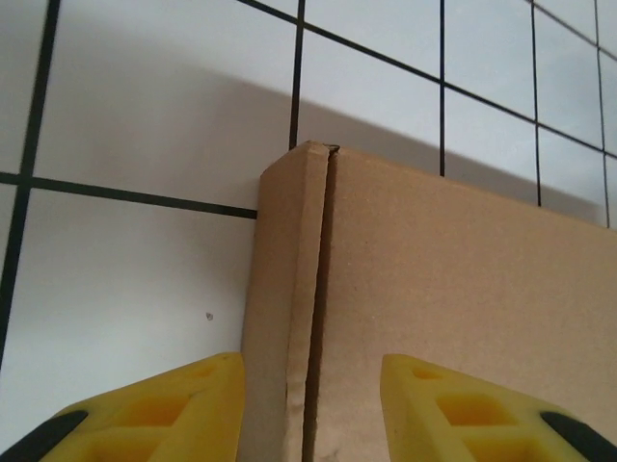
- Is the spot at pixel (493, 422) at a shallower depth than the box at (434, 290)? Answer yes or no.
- Yes.
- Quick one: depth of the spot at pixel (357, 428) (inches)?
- The camera is 4.8 in from the spot at pixel (357, 428).
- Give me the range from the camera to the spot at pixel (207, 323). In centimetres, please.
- Somewhere near 15.3 cm.
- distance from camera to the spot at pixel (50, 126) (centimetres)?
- The spot at pixel (50, 126) sits about 13.3 cm away.
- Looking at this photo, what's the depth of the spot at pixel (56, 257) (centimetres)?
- That's 13.0 cm.
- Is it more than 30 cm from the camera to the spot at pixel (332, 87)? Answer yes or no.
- No.
